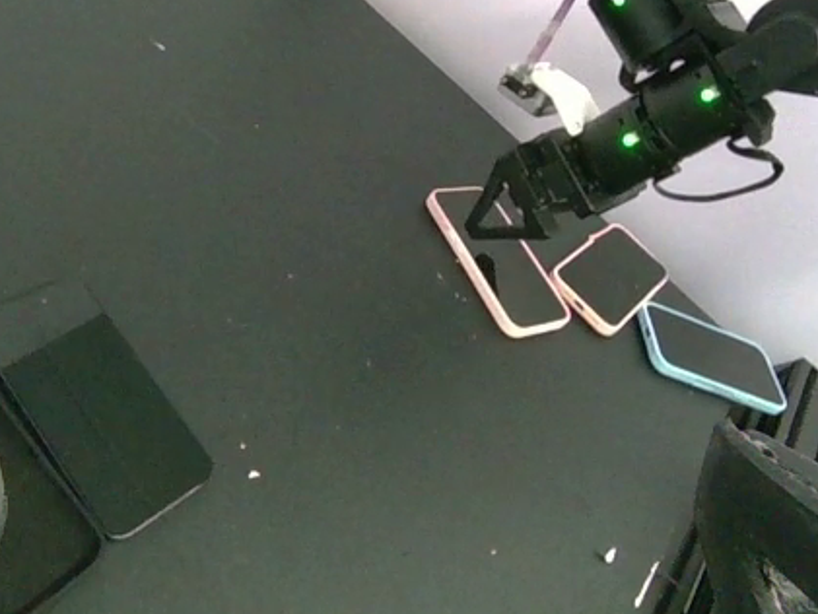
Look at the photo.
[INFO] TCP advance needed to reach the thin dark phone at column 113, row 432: 24.3 centimeters
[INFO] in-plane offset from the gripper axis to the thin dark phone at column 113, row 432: left: 13.0 centimeters, down: 21.6 centimeters
